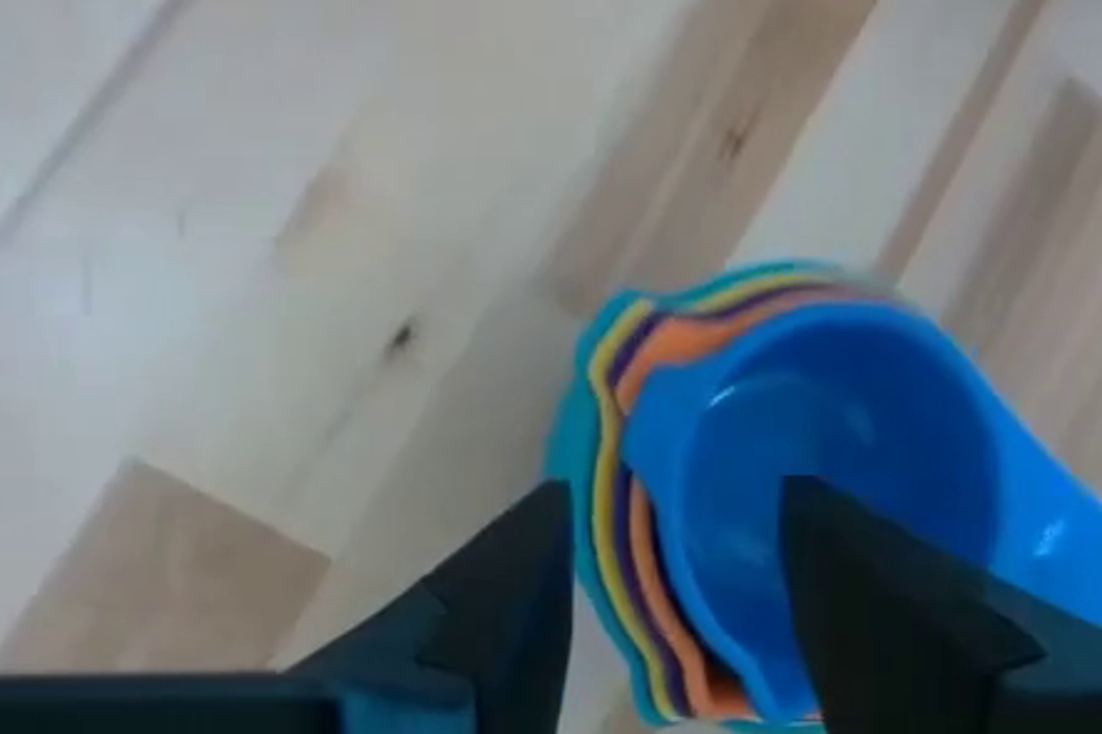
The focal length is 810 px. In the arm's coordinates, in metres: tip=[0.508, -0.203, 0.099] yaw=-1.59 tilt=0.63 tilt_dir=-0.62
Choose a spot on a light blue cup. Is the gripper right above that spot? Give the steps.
Light blue cup: pixel (847, 399)
Going straight down, the gripper lands at: (622, 513)
Error right in the image ≈ 0.050 m
Error up in the image ≈ 0.021 m
Image right, in the arm's axes = (cos(yaw), sin(yaw)) = (cos(-1.59), sin(-1.59)) = (-0.019, -1.000)
Image up, in the arm's axes = (-sin(yaw), cos(yaw)) = (1.000, -0.019)
Move = error right × image right + error up × image up = 0.050 × (-0.019, -1.000) + 0.021 × (1.000, -0.019) = (0.020, -0.050) m
New position = tip + move = (0.508, -0.203) + (0.020, -0.050) = (0.528, -0.253) m
Length of the move = √(0.020² + (-0.050)²) = 0.054 m
Lined up (within 0.02 m)? 0.054 ≥ 0.02, so no
